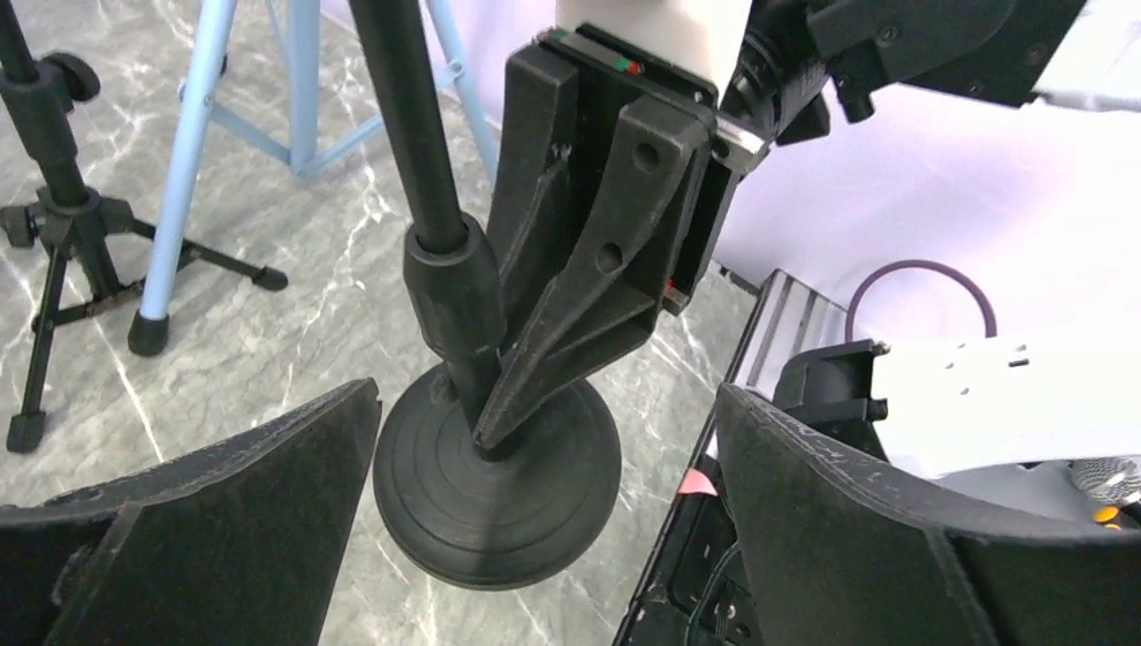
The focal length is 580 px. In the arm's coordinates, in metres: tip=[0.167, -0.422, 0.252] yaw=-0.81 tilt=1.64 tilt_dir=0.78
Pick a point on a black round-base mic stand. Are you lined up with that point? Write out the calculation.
Black round-base mic stand: pixel (497, 508)
Where the gripper would land, going straight down: (454, 554)
Gap right in the picture ≈ 0.013 m
Gap up in the picture ≈ 0.018 m
Picture right, in the arm's axes = (cos(yaw), sin(yaw)) = (cos(-0.81), sin(-0.81)) = (0.689, -0.724)
Picture up, in the arm's axes = (-sin(yaw), cos(yaw)) = (0.724, 0.689)
Move = gap right · picture right + gap up · picture up = 0.013 · (0.689, -0.724) + 0.018 · (0.724, 0.689) = (0.022, 0.003) m
New position = tip + move = (0.167, -0.422) + (0.022, 0.003) = (0.189, -0.419) m
Distance to move = √(0.022² + 0.003²) = 0.022 m
Lined up (within 0.02 m)? 0.022 ≥ 0.02, so no
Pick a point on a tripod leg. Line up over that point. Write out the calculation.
Tripod leg: pixel (30, 438)
Where the gripper would land, going straight down: (454, 554)
Gap right in the picture ≈ -0.209 m
Gap up in the picture ≈ 0.069 m
Picture right, in the arm's axes = (cos(yaw), sin(yaw)) = (cos(-0.81), sin(-0.81)) = (0.689, -0.724)
Picture up, in the arm's axes = (-sin(yaw), cos(yaw)) = (0.724, 0.689)
Move = gap right · picture right + gap up · picture up = -0.209 · (0.689, -0.724) + 0.069 · (0.724, 0.689) = (-0.094, 0.199) m
New position = tip + move = (0.167, -0.422) + (-0.094, 0.199) = (0.073, -0.223) m
Distance to move = √((-0.094)² + 0.199²) = 0.220 m
Lined up already (within 0.02 m)? 0.220 ≥ 0.02, so no
